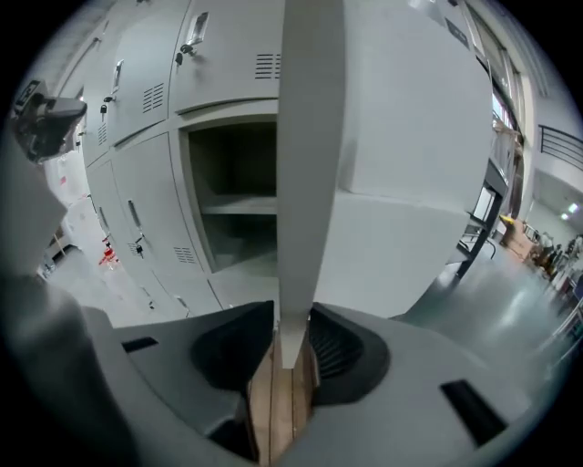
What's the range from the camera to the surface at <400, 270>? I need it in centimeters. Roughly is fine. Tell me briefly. Relative to the camera, the surface at <400, 270> sits at a depth of 34 cm.
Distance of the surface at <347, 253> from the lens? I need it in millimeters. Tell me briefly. The surface at <347, 253> appears at a camera distance of 295 mm.
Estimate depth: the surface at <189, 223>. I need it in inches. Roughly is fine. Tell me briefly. The range from the camera to the surface at <189, 223> is 13 in.
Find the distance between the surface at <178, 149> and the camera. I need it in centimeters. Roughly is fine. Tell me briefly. The camera sees the surface at <178, 149> at a depth of 23 cm.
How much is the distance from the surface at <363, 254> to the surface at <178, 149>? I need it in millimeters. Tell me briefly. The distance from the surface at <363, 254> to the surface at <178, 149> is 488 mm.
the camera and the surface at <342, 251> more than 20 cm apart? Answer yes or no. Yes
